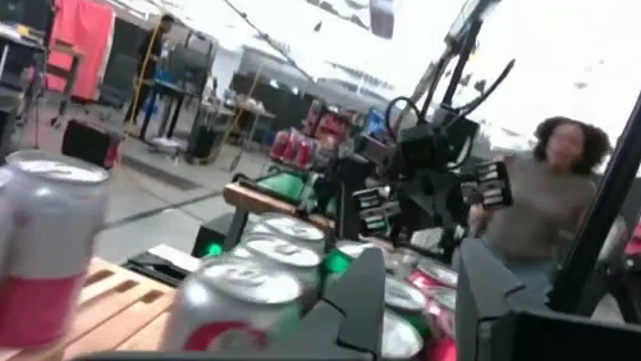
Straight-line distance, the cans at (x=422, y=307) to the spot at (x=202, y=97): 5.89 metres.
Seen from the camera, the cans at (x=422, y=307) lies at a depth of 0.26 metres.
The z-distance from the camera to the spot at (x=424, y=54) is 5.14 metres.
